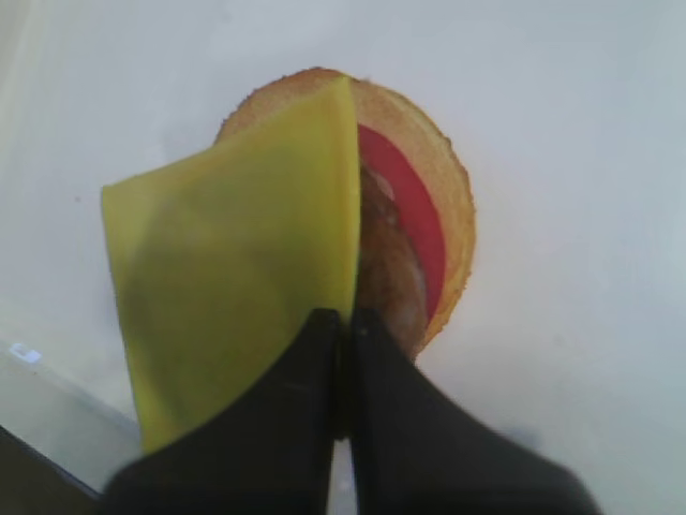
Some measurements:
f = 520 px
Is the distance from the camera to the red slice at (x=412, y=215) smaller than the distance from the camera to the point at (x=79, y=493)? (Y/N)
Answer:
Y.
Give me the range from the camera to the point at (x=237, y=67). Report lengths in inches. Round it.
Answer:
8 in.
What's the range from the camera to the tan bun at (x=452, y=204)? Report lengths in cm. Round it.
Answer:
15 cm.
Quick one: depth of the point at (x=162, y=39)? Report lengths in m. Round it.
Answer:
0.20 m.
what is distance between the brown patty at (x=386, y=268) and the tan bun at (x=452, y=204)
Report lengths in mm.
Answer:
31 mm.
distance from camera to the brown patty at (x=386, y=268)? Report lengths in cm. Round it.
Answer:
13 cm.
